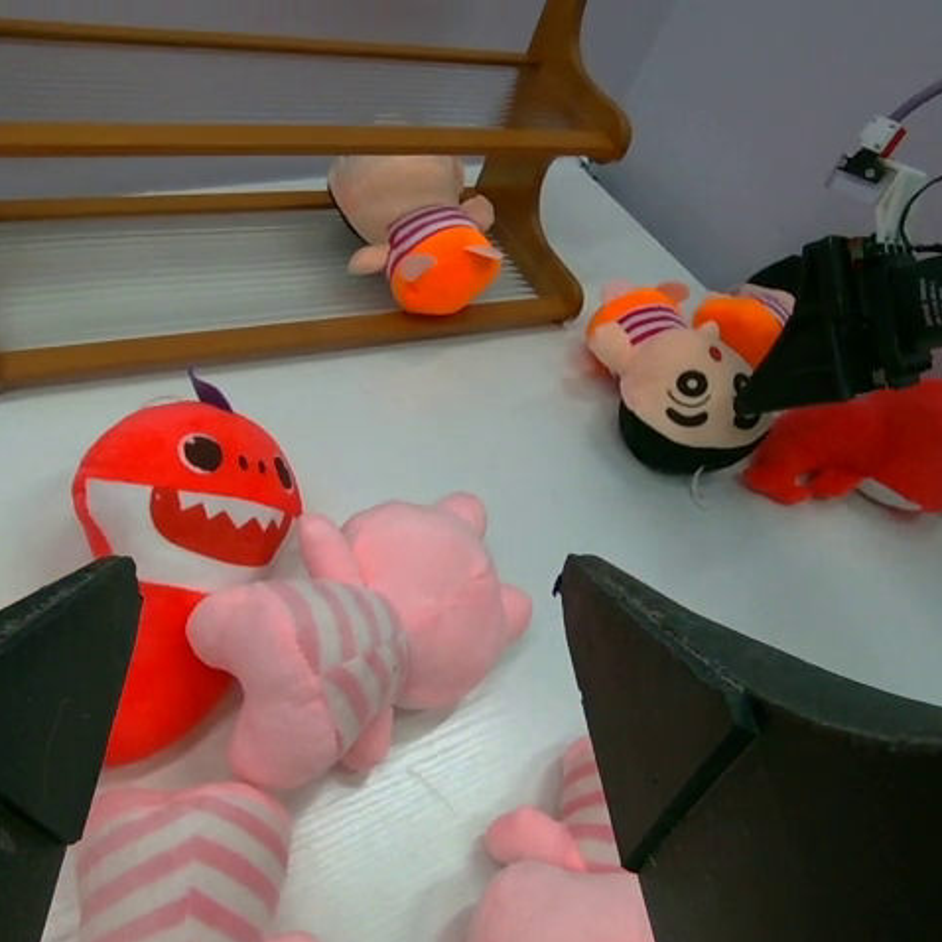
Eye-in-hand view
**Question:** Is the pink striped animal at pixel (184, 868) located at the right of the gripper, in this picture?
a) No b) Yes
**Answer:** a

**Question:** Depth reading at the pink striped animal at pixel (184, 868)?
a) 423 millimeters b) 300 millimeters
**Answer:** b

